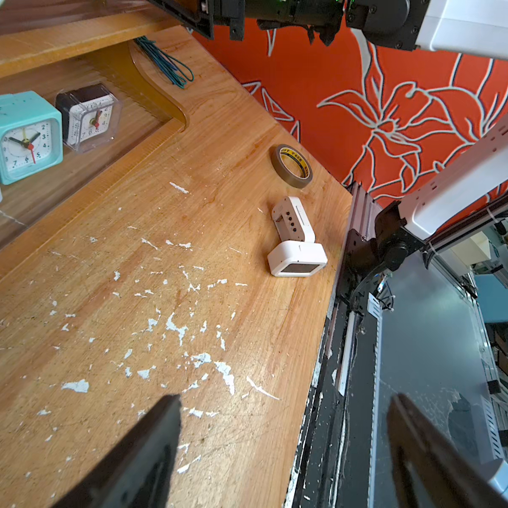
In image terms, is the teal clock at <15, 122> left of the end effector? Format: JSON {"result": true}
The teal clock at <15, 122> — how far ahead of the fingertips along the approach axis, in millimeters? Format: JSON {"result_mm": 190}
